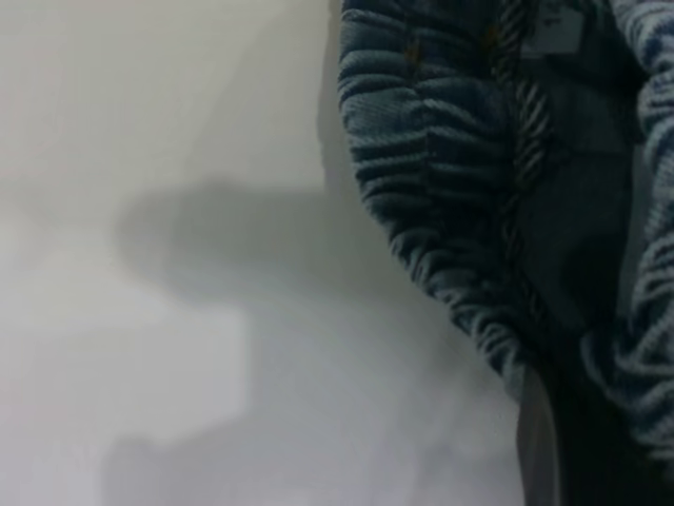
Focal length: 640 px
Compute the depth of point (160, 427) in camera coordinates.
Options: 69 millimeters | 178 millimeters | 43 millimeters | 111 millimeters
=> 178 millimeters
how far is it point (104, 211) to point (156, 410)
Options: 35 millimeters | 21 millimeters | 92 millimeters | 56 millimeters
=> 56 millimeters
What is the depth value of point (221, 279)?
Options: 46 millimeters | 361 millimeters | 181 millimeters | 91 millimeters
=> 181 millimeters
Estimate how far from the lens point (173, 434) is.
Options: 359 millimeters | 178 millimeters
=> 178 millimeters
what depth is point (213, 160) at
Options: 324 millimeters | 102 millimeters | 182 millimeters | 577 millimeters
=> 182 millimeters
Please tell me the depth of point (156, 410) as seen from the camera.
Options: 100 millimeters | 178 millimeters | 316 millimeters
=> 178 millimeters
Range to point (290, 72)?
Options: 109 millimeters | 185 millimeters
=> 185 millimeters
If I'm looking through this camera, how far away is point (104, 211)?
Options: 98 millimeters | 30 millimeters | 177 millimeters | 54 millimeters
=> 177 millimeters
